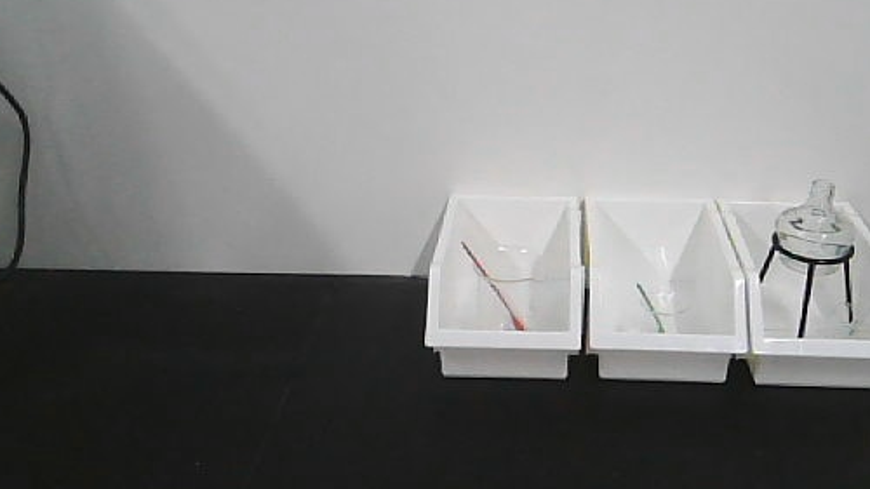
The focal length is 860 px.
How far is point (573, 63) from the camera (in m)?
0.96
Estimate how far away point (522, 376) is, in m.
0.88
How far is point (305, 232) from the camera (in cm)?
105.3
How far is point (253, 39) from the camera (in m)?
0.97
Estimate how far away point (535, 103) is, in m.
0.98
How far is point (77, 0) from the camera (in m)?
0.95
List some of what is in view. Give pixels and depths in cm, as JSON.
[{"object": "small beaker in middle bin", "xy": [656, 307], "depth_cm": 97.9}, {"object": "glass beaker in left bin", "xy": [507, 272], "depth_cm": 104.1}, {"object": "round-bottom glass flask", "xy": [813, 235], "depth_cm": 90.1}, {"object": "black wire tripod stand", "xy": [846, 260], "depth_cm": 94.5}]
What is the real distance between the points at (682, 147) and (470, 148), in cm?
24.8
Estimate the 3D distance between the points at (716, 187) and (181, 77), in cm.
63.5
